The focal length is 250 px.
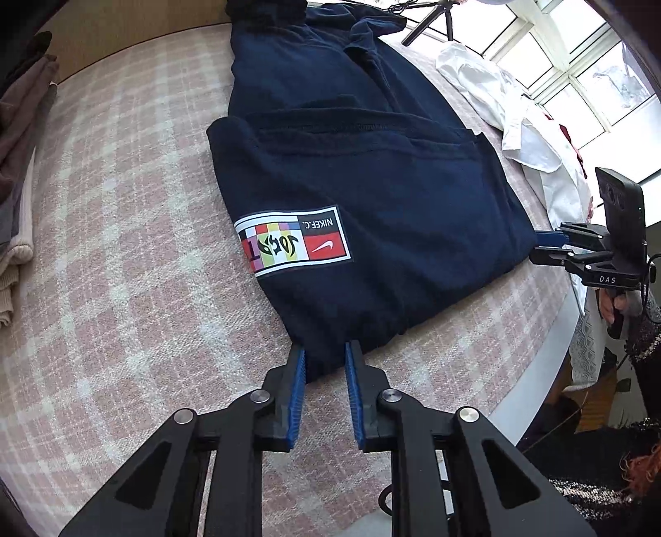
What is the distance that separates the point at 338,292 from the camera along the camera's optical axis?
0.133 metres

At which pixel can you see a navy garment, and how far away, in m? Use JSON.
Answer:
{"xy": [351, 165], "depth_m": 0.173}

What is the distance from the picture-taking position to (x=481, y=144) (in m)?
0.240

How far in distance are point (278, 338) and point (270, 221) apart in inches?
2.52

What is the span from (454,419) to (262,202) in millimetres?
139

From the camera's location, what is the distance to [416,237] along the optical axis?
16.4 centimetres

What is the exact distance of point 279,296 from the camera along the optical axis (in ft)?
0.417

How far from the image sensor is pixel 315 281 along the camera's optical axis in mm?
131

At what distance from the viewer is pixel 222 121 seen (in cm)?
14.3

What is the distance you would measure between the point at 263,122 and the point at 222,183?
60 mm

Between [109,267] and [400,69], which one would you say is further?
[400,69]

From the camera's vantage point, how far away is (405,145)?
197 mm

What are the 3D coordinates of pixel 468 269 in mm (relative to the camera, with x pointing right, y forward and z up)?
(108, 174, 7)

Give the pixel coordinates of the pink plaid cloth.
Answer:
[123,247]

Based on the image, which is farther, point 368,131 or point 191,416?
point 368,131

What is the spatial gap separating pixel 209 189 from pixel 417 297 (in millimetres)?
150

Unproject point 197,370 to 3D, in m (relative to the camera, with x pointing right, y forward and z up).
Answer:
(-0.071, 0.118, -0.050)

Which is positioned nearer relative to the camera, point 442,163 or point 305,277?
point 305,277

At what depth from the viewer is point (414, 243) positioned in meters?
0.163
